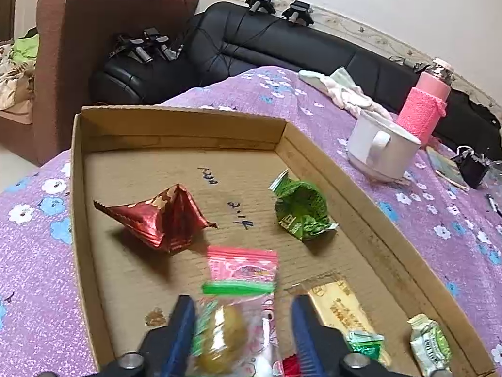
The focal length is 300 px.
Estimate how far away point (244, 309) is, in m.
0.137
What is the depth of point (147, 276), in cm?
15.9
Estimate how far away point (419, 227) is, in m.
0.294
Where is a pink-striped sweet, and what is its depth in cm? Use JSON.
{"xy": [244, 267], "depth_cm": 16.2}
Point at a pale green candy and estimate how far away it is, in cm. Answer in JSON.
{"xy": [430, 343], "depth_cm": 15.6}
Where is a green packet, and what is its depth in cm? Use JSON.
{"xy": [302, 211], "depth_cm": 21.2}
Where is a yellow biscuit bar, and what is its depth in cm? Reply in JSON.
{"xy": [338, 309], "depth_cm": 16.5}
